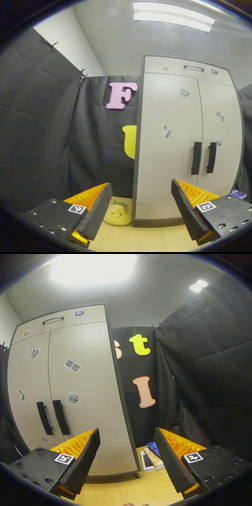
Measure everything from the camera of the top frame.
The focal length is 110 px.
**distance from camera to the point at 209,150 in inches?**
roughly 14.6 inches

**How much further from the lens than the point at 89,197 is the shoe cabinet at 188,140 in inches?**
roughly 11.5 inches

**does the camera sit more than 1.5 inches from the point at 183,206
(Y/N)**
Y

